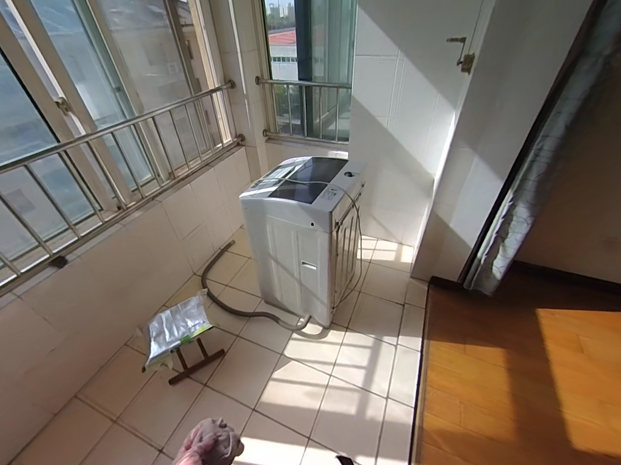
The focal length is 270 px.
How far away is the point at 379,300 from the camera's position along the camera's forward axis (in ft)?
6.057

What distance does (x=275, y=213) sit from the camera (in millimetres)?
1245

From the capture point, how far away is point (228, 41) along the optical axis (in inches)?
70.81

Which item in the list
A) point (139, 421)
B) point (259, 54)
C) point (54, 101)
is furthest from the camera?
point (259, 54)

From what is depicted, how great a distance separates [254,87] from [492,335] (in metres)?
2.289

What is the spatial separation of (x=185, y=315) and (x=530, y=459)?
1.681 meters

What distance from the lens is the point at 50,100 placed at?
1134 mm

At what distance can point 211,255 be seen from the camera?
7.162ft

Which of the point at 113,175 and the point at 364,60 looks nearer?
the point at 113,175

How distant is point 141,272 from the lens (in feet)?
5.392

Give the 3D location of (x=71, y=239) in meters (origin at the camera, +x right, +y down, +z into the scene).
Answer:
(-1.122, 0.033, 1.268)

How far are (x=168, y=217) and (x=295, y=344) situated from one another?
1131mm

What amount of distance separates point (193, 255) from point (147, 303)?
0.436m

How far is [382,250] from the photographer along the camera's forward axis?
2.182m

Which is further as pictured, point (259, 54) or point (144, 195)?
point (259, 54)

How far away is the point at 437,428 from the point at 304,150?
2.012 meters

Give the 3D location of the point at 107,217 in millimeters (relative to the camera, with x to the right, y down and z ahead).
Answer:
(-1062, -78, 1414)

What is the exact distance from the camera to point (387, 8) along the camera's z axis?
5.354 feet

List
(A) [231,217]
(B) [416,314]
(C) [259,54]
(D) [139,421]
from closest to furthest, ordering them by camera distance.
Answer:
(D) [139,421]
(B) [416,314]
(C) [259,54]
(A) [231,217]

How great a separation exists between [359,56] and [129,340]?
2190 millimetres

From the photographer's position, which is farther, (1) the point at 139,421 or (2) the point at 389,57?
(2) the point at 389,57

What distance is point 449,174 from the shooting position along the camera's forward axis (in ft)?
4.761

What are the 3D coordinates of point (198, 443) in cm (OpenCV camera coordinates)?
(-21.5, 40.8, 52.2)
